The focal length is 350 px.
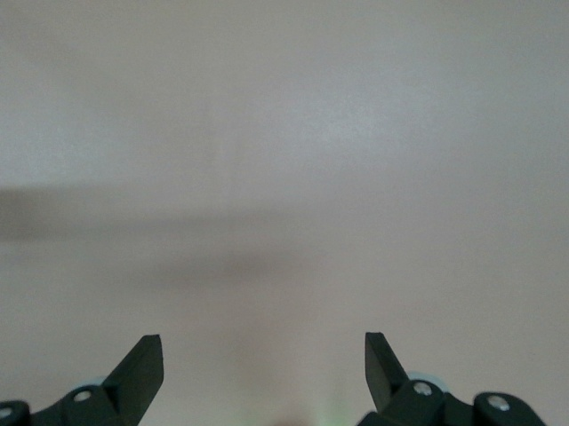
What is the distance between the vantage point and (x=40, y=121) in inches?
24.57

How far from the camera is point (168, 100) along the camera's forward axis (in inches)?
24.10

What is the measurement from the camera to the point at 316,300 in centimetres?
66.6

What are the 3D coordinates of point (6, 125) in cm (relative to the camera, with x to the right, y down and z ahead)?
(-51.5, -16.4, 62.6)

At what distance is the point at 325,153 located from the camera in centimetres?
62.0

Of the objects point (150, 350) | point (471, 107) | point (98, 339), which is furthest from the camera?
point (98, 339)

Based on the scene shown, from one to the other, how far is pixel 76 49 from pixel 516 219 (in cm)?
85.0

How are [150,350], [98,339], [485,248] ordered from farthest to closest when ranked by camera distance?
[98,339], [485,248], [150,350]

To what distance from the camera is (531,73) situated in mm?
587

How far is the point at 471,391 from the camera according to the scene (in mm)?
688

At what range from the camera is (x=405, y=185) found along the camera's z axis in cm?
62.5

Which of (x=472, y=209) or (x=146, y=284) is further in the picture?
(x=146, y=284)

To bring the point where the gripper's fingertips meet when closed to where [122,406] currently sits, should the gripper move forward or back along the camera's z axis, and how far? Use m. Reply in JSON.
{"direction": "back", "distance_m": 0.045}

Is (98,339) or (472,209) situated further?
(98,339)

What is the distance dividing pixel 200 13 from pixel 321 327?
615 millimetres

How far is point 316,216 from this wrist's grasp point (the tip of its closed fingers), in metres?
0.483

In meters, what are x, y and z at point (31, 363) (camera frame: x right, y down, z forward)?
(-0.527, 0.308, 0.704)

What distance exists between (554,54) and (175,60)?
2.135ft

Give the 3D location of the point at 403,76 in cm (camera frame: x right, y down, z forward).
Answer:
(20.2, -24.0, 59.4)

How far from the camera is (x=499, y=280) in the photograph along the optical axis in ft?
2.130

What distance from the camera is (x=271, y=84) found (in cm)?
60.3

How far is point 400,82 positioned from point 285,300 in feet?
1.480

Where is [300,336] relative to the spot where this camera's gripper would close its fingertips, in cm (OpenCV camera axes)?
(3.7, 18.3, 51.5)

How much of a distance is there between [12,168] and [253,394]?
0.642 metres

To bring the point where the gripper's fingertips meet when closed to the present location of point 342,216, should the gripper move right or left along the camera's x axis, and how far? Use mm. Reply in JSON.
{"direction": "right", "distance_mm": 114}

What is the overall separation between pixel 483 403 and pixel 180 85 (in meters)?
0.633

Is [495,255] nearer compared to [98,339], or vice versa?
[495,255]
